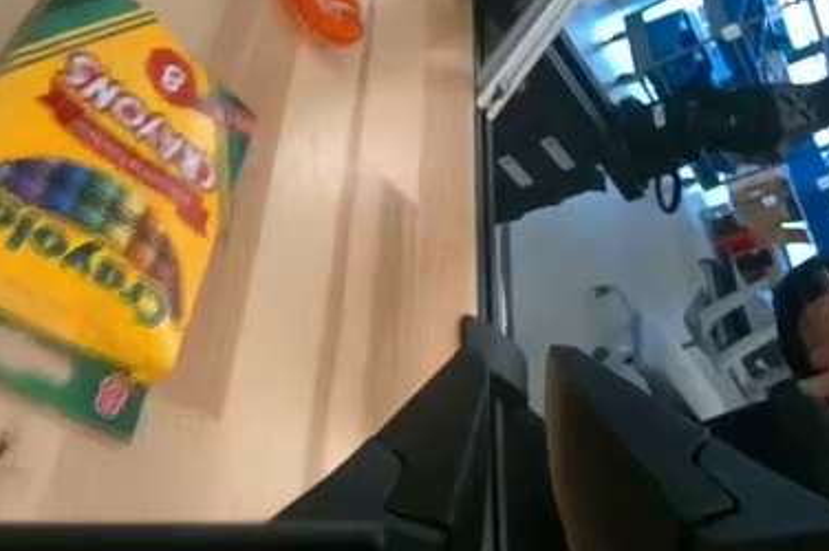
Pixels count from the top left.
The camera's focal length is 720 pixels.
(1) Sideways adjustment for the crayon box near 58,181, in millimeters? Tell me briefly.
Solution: About 107 millimeters to the left, I think.
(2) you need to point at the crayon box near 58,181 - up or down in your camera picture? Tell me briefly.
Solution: Should be up.
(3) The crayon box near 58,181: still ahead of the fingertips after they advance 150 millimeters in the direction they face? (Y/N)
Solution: N
